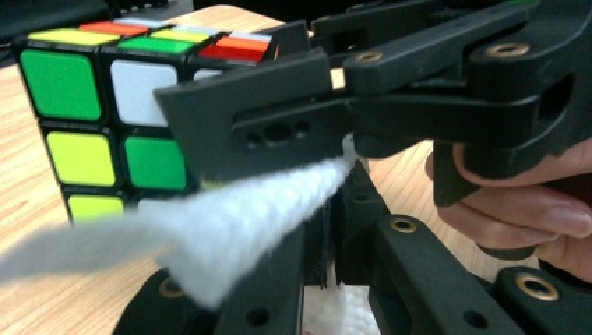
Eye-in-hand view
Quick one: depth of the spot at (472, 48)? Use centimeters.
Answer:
approximately 5.8 centimeters
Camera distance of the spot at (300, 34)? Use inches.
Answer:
approximately 4.7 inches
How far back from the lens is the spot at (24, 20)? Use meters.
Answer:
approximately 0.776 meters
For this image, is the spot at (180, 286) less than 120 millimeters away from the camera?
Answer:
yes
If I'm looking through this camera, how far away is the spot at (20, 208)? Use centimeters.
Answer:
approximately 19.1 centimeters
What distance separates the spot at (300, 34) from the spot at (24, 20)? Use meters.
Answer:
approximately 1.015 meters
